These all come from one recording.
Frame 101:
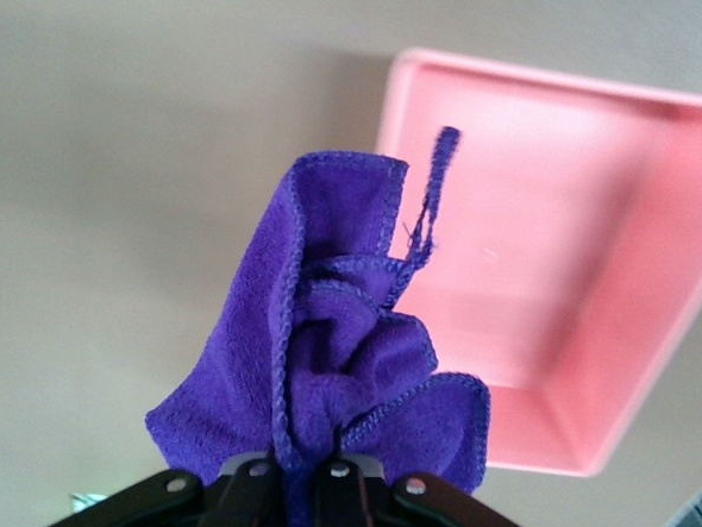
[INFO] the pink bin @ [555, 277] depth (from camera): 43.2cm
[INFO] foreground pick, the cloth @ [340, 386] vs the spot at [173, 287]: the cloth @ [340, 386]
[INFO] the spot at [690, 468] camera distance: 55.0cm
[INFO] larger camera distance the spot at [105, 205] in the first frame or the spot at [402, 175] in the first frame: the spot at [105, 205] in the first frame
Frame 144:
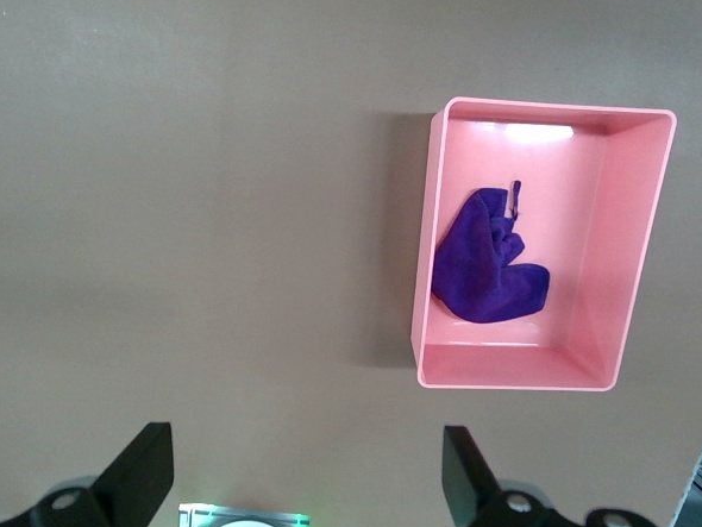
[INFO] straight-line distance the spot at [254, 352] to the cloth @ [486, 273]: 32.1cm
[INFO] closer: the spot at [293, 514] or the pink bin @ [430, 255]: the pink bin @ [430, 255]
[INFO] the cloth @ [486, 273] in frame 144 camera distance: 56.8cm
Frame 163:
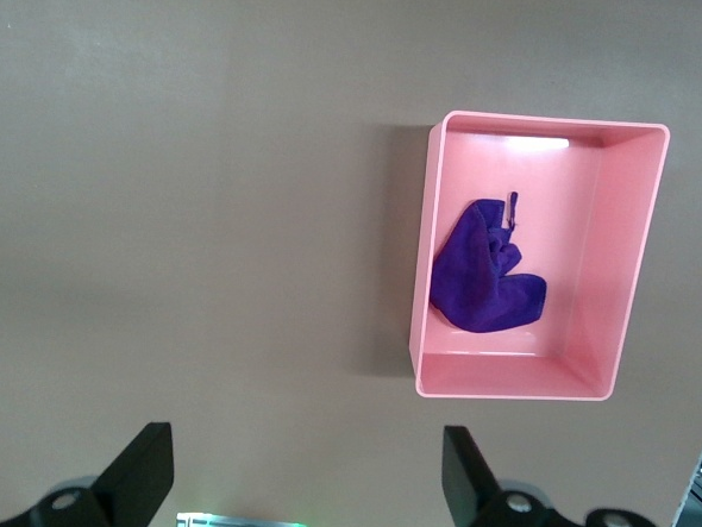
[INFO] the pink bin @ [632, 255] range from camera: 52.6cm
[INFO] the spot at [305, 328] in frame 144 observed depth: 61.5cm
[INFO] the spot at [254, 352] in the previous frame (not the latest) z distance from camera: 62.0cm
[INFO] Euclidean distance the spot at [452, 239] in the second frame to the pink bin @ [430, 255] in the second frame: 9.4cm
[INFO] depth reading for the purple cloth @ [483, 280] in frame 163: 57.3cm
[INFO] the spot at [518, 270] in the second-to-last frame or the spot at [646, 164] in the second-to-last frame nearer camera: the spot at [646, 164] in the second-to-last frame
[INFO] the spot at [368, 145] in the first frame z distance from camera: 37.6cm
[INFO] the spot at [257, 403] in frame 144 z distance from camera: 64.0cm
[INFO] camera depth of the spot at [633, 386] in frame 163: 66.4cm
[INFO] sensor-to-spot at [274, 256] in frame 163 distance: 58.9cm
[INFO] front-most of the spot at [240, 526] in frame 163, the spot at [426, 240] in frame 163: the spot at [426, 240] in frame 163
